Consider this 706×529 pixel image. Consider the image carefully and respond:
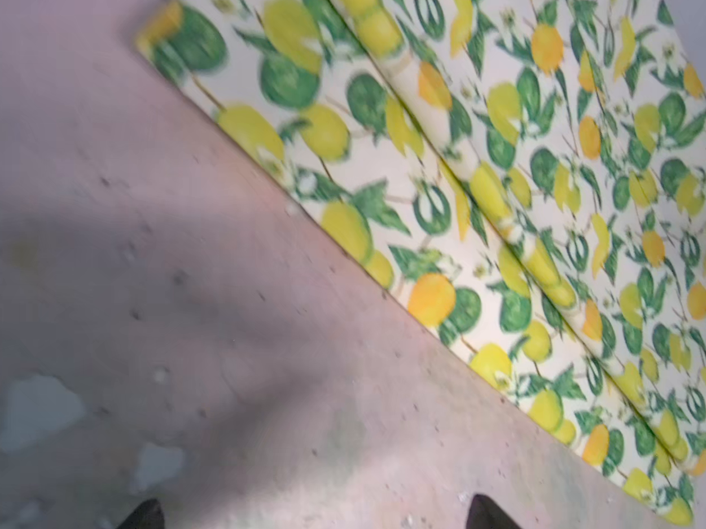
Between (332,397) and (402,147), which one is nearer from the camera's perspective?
(332,397)

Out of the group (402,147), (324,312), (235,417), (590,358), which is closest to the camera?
(235,417)

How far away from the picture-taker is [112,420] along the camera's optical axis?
0.10m

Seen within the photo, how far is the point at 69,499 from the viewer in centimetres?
9.1

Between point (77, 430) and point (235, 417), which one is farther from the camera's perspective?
point (235, 417)

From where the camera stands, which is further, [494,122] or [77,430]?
[494,122]

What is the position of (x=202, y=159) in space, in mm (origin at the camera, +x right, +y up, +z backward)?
(-49, 31, -118)

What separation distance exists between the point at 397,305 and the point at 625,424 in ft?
0.60

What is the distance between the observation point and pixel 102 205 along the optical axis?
0.10 meters

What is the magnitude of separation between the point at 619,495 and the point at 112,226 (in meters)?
0.30

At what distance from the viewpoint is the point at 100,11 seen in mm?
106

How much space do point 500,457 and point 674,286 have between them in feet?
0.63

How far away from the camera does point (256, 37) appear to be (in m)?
0.13

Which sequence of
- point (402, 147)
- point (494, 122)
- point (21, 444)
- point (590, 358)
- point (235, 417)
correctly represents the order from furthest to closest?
1. point (590, 358)
2. point (494, 122)
3. point (402, 147)
4. point (235, 417)
5. point (21, 444)

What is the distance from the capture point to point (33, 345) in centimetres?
9.1

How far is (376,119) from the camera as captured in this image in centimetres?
15.3

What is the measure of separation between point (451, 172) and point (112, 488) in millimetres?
164

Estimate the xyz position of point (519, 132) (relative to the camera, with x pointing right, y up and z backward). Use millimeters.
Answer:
(80, 60, -200)

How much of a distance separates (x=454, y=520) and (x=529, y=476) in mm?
52

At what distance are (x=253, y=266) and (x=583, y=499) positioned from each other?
8.69 inches

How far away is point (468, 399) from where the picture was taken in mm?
174

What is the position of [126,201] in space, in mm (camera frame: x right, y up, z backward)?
(-67, 17, -105)

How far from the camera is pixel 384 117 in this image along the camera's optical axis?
6.10 inches
